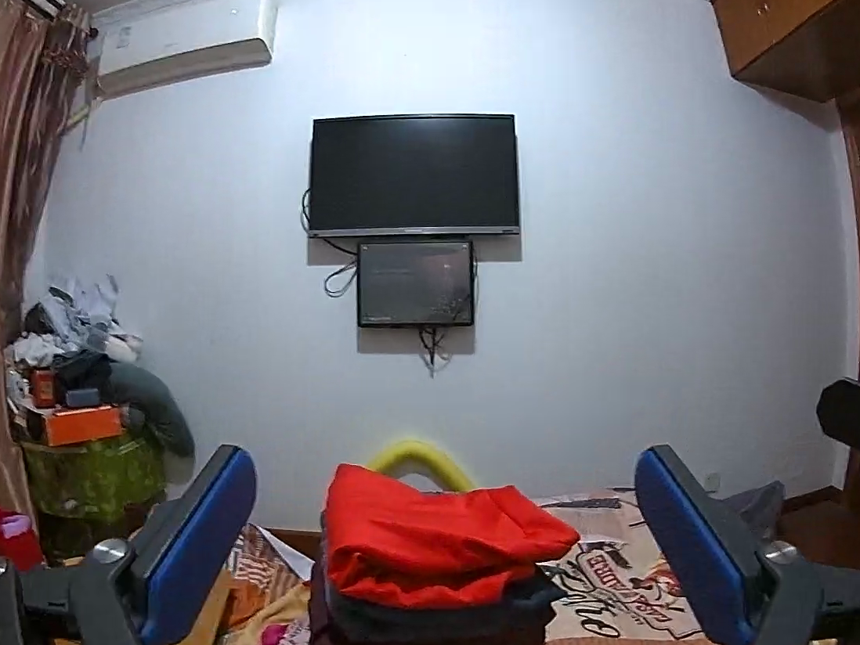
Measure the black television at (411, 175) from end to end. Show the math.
Real size ≈ 71.6 cm
Edges: (310, 176), (517, 174)
Size in the image = √((517 − 310)² + (176 − 174)²) = 207 px
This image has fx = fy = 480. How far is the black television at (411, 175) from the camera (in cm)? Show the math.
Depth = focal length × real size / size in the image = 480 × 71.6 / 207 = 166.0 cm
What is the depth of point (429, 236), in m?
1.600
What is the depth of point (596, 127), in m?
1.683
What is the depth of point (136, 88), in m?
1.580
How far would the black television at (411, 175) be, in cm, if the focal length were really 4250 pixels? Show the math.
Depth = focal length × real size / size in the image = 4250 × 71.6 / 207 = 1470.0 cm
